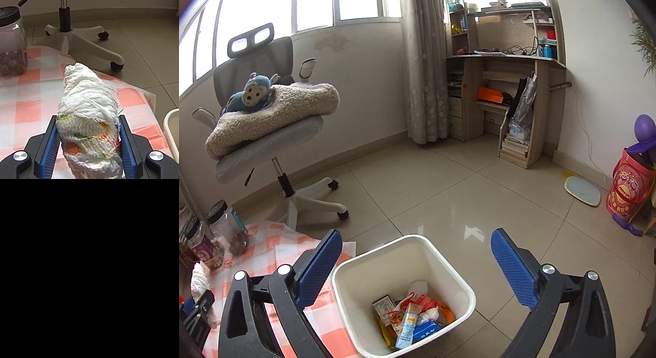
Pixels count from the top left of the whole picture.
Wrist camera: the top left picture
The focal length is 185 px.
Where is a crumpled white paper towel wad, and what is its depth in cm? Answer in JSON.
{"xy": [89, 117], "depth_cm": 9.8}
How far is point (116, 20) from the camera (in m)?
1.369
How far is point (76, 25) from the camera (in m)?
1.289
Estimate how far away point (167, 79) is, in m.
0.854
